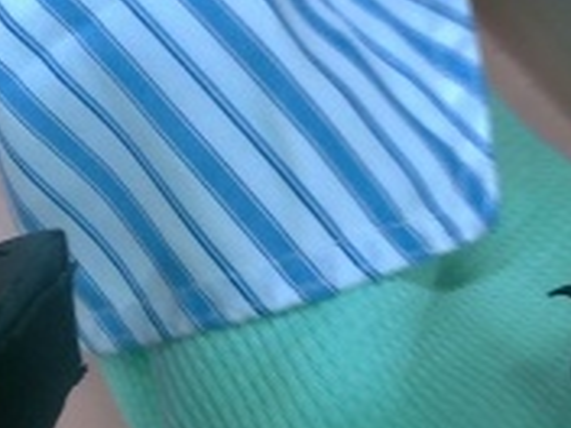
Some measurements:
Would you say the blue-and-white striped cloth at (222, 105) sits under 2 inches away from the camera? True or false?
false

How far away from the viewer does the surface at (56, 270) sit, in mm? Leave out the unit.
96

